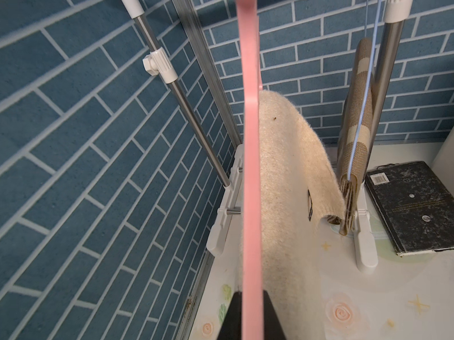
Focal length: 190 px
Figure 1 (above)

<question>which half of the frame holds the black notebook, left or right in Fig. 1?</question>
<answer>Right</answer>
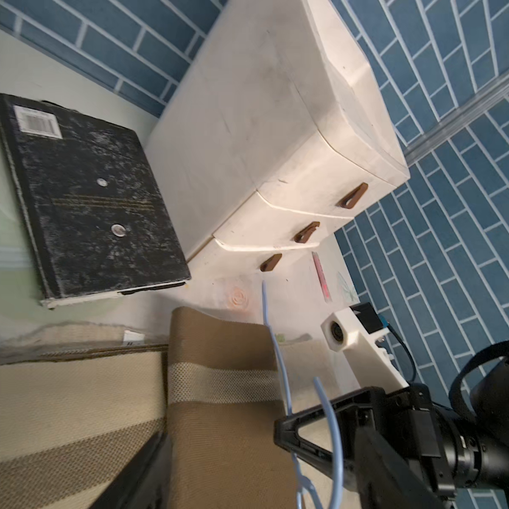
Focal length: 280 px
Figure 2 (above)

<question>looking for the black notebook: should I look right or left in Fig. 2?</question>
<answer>Left</answer>
